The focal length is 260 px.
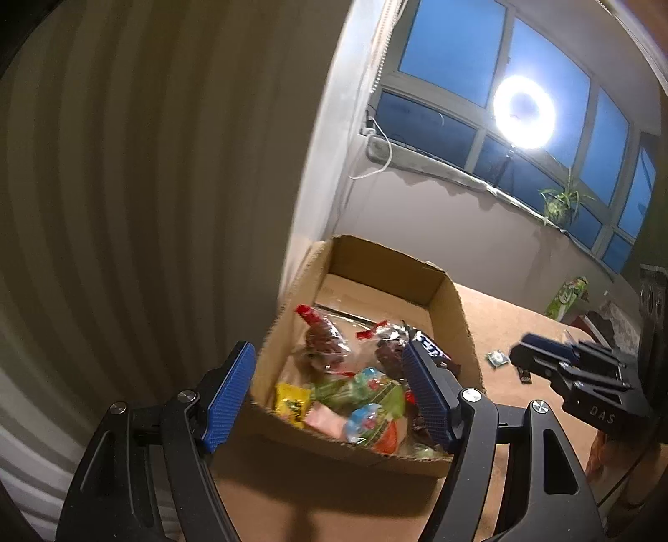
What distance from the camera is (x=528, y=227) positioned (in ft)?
2.381

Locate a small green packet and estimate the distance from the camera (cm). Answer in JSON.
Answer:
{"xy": [496, 358], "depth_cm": 28.9}

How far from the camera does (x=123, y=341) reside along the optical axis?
183mm

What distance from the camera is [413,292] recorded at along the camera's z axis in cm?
34.1

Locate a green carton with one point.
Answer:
[570, 296]

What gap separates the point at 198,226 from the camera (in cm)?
17.7

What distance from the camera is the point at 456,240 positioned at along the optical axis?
0.801 m

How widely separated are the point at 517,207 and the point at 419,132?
0.829 m

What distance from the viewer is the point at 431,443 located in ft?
0.546

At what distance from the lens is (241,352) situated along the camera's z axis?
101 millimetres

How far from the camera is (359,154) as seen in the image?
69.9 cm

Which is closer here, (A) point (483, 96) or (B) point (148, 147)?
(B) point (148, 147)

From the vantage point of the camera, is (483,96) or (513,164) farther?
(513,164)

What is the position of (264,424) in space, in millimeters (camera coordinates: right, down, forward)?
(-38, 87, 131)

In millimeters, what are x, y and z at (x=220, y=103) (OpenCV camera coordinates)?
(-69, -112, 125)

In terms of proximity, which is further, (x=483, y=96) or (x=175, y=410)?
(x=483, y=96)

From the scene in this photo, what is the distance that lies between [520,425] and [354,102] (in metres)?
0.484

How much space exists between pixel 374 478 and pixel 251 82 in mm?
280

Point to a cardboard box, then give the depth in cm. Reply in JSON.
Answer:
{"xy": [452, 316], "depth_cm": 26.9}

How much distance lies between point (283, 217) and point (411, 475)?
216 millimetres
